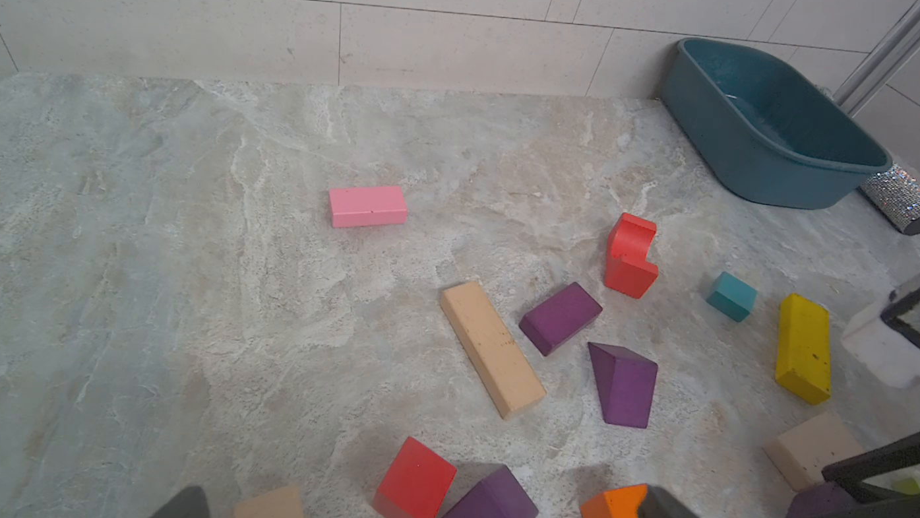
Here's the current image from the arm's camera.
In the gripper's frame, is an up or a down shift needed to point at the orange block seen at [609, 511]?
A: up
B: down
B: down

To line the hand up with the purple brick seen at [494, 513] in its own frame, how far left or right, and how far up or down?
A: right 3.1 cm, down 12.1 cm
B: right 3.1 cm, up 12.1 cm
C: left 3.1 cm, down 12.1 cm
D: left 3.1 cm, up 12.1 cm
A: right 3.1 cm, down 12.1 cm

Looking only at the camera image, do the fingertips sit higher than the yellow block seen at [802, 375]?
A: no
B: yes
A: no

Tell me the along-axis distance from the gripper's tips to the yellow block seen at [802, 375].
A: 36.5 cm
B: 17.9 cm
B: 17.9 cm

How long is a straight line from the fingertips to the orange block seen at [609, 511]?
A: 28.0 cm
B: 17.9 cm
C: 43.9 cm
B: 17.9 cm

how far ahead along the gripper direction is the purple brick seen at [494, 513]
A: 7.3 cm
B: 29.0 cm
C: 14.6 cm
A: 7.3 cm

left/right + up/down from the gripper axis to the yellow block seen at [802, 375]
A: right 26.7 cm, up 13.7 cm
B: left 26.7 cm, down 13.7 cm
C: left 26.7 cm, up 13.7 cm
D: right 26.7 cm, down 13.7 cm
D: right 26.7 cm, down 13.7 cm

